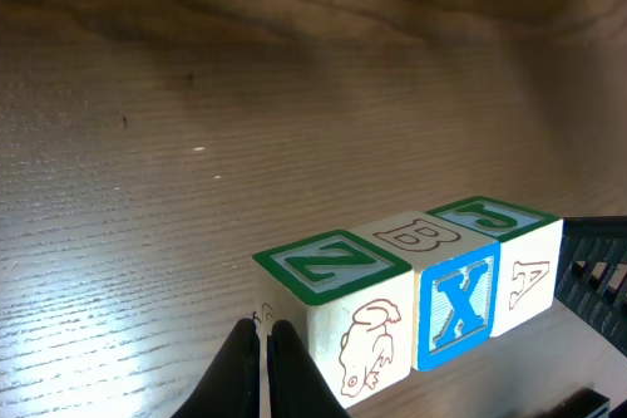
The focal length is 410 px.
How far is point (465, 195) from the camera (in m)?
0.308
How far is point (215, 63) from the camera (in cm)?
20.3
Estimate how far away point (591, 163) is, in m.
0.386
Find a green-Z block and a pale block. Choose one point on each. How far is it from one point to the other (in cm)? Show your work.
Green-Z block: at (327, 265), depth ≈ 9.9 cm
Pale block: at (450, 252), depth ≈ 10.2 cm
Gap in the image plane ≈ 3.1 cm
Depth gap = 10.2 - 9.9 = 0.3 cm
Straight-line distance = √(gap in the image plane² + depth gap²) = √(3.1² + 0.3²) = 3.1 cm
